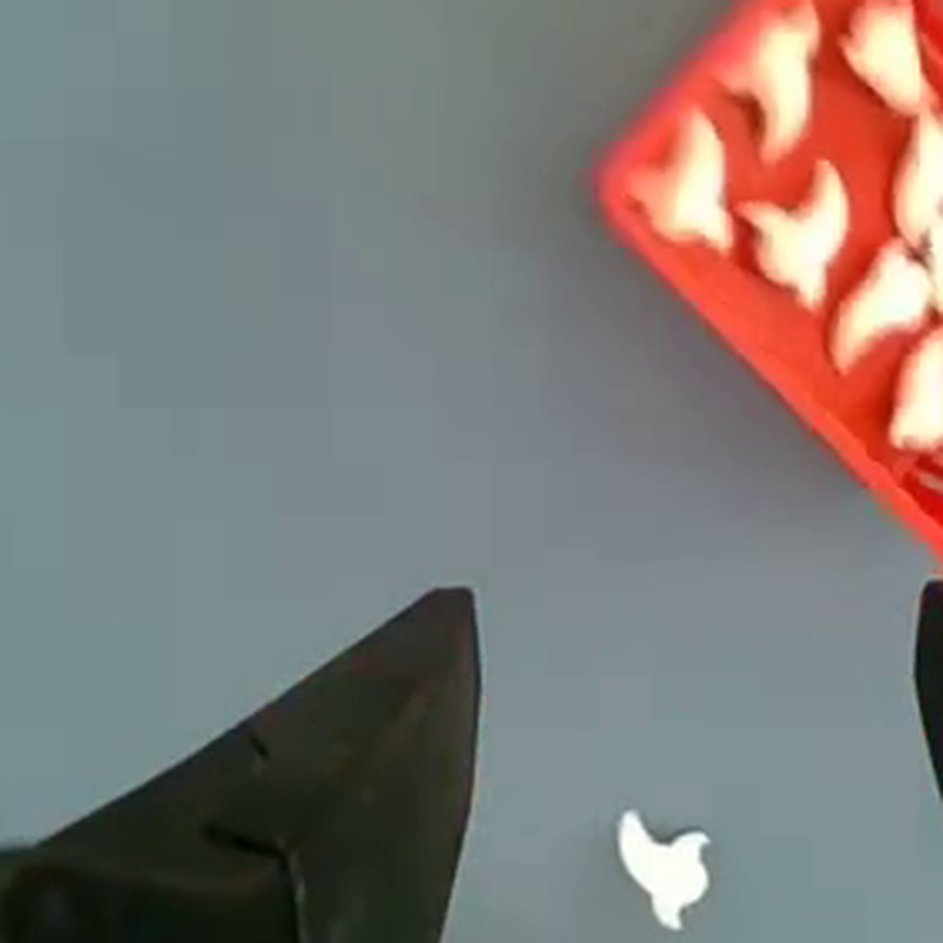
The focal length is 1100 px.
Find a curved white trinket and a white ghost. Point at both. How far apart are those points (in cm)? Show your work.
Curved white trinket: at (774, 75), depth ≈ 24.4 cm
White ghost: at (804, 235), depth ≈ 26.0 cm
Difference in the image plane ≈ 3.4 cm
Depth difference = 26.0 − 24.4 = 1.6 cm
Straight-line distance = √(difference in the image plane² + depth difference²) = √(3.4² + 1.6²) = 3.8 cm
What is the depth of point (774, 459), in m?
0.29
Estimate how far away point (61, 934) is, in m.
0.04
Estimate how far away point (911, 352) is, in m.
0.28
